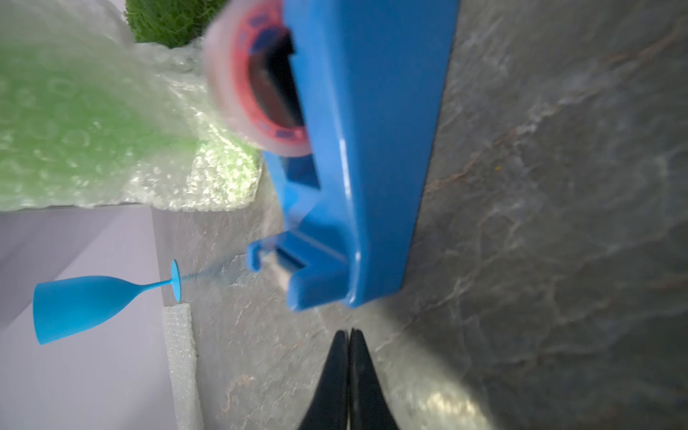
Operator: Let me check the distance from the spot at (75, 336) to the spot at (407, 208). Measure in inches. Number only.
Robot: 34.4
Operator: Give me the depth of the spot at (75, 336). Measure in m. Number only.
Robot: 0.573
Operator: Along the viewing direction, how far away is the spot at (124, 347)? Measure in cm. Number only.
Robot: 61.4
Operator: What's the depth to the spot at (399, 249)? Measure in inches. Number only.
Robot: 3.4
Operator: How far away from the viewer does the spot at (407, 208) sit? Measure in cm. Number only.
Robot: 8.3
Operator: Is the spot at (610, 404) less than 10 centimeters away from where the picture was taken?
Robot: yes
